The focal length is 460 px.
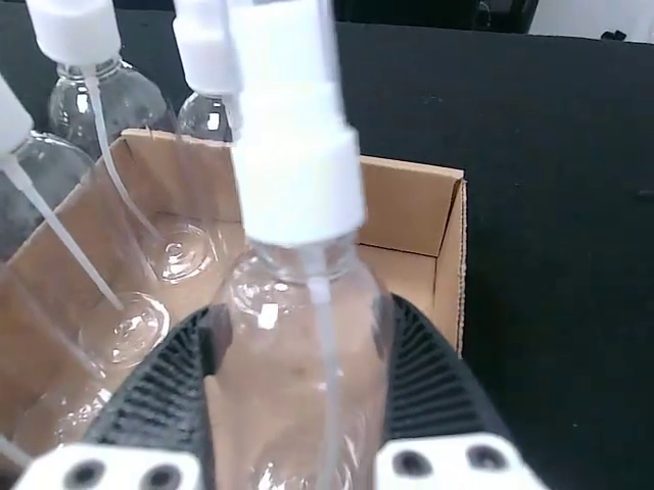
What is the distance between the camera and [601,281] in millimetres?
206

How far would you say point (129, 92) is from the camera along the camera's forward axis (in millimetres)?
153

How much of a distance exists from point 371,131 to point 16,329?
0.22m

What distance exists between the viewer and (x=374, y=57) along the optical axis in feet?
1.18

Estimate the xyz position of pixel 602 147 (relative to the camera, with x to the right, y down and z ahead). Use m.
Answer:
(0.164, -0.054, 0.271)

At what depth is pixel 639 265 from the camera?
0.690 ft

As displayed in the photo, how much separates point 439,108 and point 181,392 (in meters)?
0.27

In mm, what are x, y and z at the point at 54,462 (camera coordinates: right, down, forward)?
(-42, 35, 73)

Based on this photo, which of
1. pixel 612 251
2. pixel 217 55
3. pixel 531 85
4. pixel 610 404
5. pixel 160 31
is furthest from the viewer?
pixel 160 31

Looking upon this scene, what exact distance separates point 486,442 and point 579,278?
158mm

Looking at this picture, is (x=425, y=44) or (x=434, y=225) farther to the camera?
(x=425, y=44)

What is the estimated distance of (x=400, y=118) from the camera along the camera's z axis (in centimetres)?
30.6

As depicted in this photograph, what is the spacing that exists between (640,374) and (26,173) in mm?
217

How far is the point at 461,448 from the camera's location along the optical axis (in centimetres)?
7.8

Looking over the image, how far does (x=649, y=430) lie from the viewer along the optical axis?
0.16m

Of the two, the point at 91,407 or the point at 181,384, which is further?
the point at 91,407

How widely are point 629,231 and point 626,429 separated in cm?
10.4

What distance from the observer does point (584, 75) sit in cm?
32.2

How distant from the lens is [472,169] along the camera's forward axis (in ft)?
0.88

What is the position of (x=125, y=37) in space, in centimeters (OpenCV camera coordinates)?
(-17.2, -17.9, 41.0)

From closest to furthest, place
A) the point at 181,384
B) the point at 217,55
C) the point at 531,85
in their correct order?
1. the point at 181,384
2. the point at 217,55
3. the point at 531,85

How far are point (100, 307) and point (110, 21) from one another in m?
0.12

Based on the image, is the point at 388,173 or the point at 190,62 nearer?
the point at 190,62
